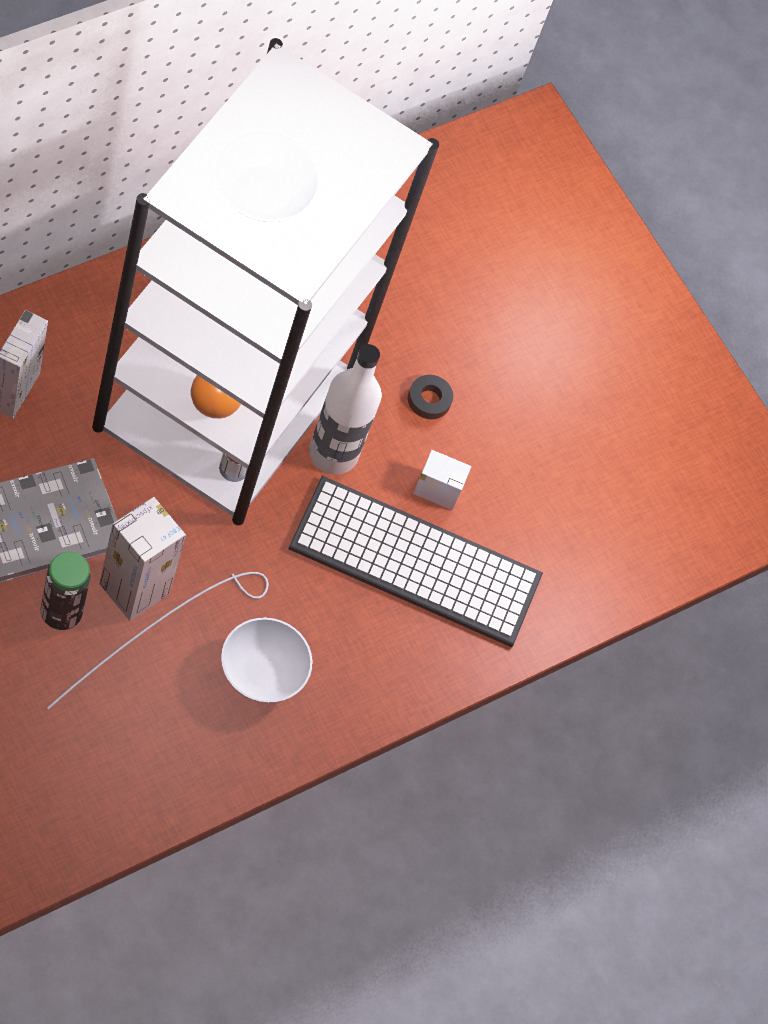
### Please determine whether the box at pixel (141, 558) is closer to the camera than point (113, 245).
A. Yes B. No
A. Yes

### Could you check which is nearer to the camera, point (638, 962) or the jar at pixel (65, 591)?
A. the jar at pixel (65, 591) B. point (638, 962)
A. the jar at pixel (65, 591)

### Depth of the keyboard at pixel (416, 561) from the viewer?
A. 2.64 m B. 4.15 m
B. 4.15 m

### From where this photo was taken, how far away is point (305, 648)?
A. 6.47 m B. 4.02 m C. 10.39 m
B. 4.02 m

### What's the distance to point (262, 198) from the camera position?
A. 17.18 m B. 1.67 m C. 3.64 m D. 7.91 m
C. 3.64 m

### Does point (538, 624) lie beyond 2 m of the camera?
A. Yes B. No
A. Yes

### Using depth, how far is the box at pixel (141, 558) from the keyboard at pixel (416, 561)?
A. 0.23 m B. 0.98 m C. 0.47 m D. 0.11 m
C. 0.47 m

